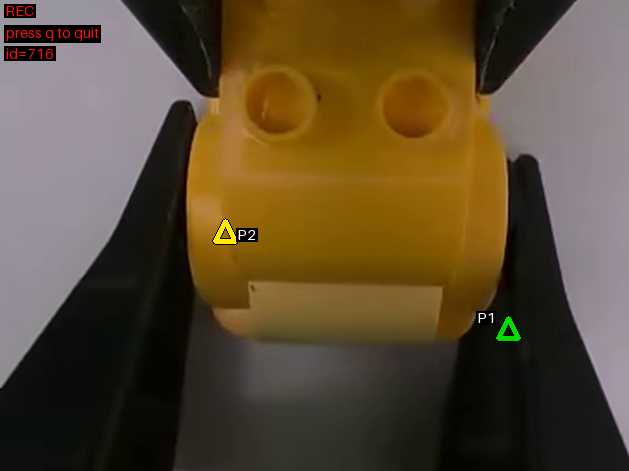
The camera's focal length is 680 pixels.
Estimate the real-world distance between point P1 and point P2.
About 2.0 inches.
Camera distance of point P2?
About 3.7 inches.
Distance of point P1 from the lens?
About 4.4 inches.
